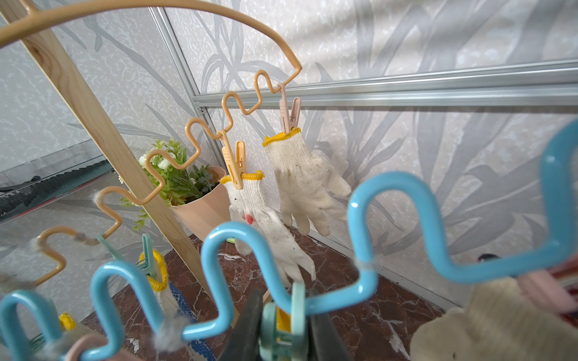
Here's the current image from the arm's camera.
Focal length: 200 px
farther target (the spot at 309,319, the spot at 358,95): the spot at 358,95
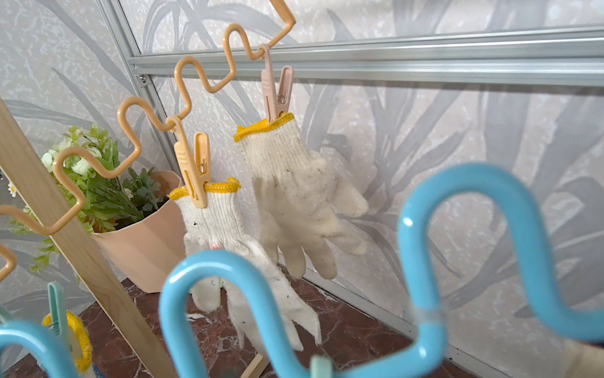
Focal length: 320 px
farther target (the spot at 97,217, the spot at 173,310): the spot at 97,217
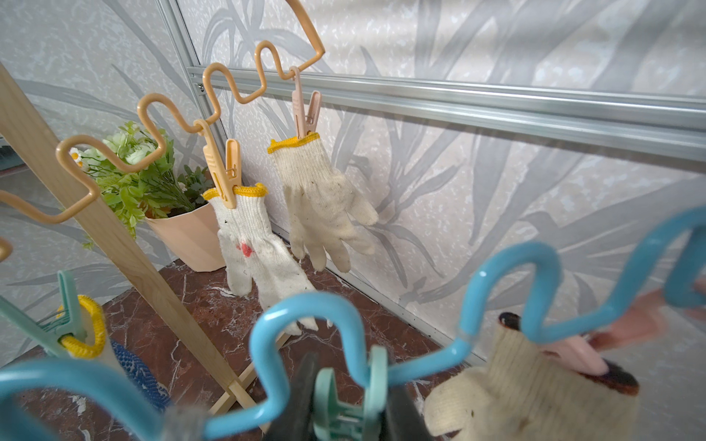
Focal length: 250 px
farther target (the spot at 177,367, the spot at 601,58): the spot at 177,367
